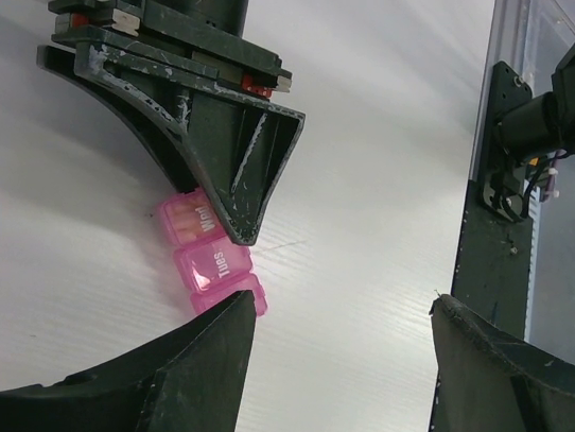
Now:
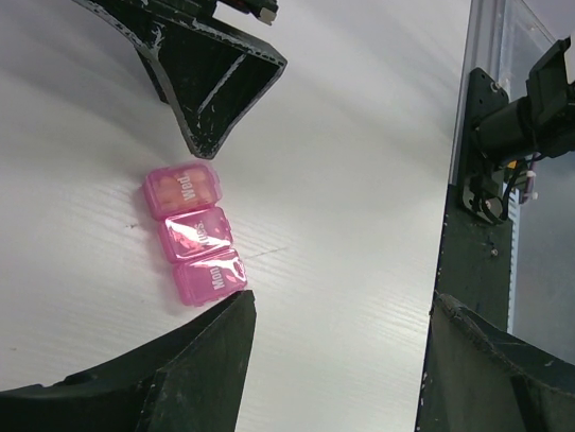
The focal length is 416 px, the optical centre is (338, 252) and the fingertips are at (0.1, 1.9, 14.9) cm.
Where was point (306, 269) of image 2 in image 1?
[323, 262]
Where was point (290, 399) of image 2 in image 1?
[304, 394]
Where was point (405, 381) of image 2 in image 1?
[421, 379]
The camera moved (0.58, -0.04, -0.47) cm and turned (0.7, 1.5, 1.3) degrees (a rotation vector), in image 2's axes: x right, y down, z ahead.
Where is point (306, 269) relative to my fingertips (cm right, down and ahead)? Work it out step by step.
Same point in image 1: (323, 262)
Lens distortion: small
Without the rotation = (323, 262) rotated by (-0.7, -1.5, -1.3) degrees = (312, 268)
Disparity in x = 312 − 306 = 6 px, too small to triangulate
Estimated depth ≈ 32.4 cm
Right of the camera = (x − centre x) × depth ÷ focal length = (306 − 338) × 32.4 ÷ 416 = -2.5 cm
Down from the camera = (y − centre y) × depth ÷ focal length = (269 − 252) × 32.4 ÷ 416 = 1.3 cm
Offset = (right, down, depth) − fingertips = (-2.5, 1.3, 32.4) − (0.1, 1.9, 14.9) = (-2.6, -0.6, 17.5) cm
Would closing now pinch that exact spot? no
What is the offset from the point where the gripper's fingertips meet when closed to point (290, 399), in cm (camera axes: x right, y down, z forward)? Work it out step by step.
Same point in image 1: (304, 394)
Lens distortion: small
Without the rotation = (304, 394) rotated by (-0.7, -1.5, -1.3) degrees = (296, 401)
Disparity in x = 296 − 290 = 6 px, too small to triangulate
Estimated depth ≈ 29.6 cm
Right of the camera = (x − centre x) × depth ÷ focal length = (290 − 338) × 29.6 ÷ 416 = -3.4 cm
Down from the camera = (y − centre y) × depth ÷ focal length = (399 − 252) × 29.6 ÷ 416 = 10.5 cm
Offset = (right, down, depth) − fingertips = (-3.4, 10.5, 29.6) − (0.1, 1.9, 14.9) = (-3.5, 8.6, 14.7) cm
Would closing now pinch that exact spot? no
